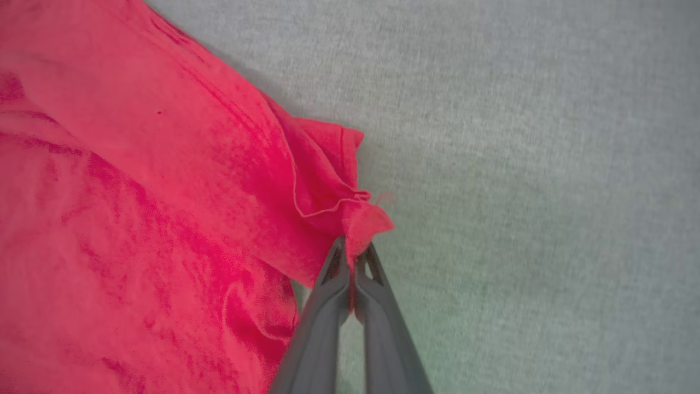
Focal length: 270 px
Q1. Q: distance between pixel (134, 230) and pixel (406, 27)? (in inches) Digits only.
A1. 6.9

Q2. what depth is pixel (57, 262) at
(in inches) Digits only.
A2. 5.6

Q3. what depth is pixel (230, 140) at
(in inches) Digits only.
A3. 5.2

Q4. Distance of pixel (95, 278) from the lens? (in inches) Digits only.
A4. 5.5

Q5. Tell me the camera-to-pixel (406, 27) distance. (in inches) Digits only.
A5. 5.5

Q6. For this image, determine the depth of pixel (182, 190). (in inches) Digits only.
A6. 5.1

